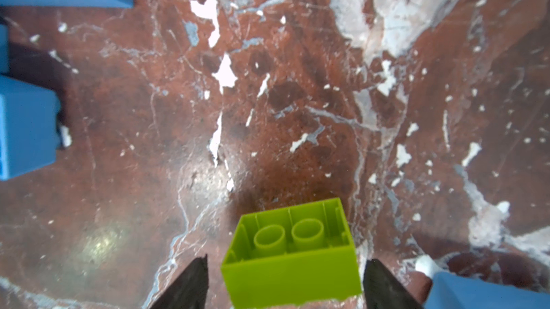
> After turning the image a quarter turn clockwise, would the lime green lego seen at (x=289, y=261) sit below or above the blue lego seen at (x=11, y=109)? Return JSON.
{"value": "below"}
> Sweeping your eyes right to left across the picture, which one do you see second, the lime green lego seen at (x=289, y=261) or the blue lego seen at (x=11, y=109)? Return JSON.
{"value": "the blue lego"}
